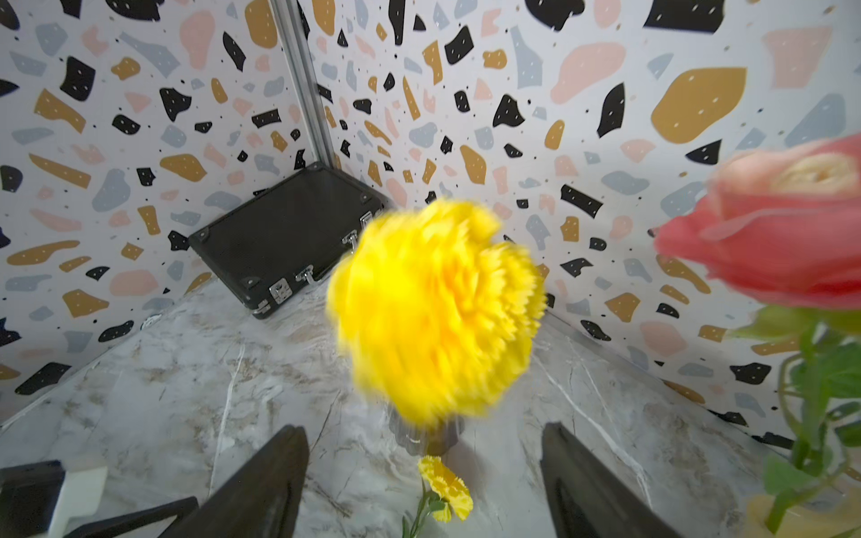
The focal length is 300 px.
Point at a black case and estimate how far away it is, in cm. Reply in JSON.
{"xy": [270, 247], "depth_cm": 52.0}
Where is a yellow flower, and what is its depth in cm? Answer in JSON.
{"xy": [446, 484], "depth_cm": 32.8}
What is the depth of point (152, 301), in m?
0.55
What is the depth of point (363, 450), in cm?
39.5
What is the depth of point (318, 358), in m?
0.47
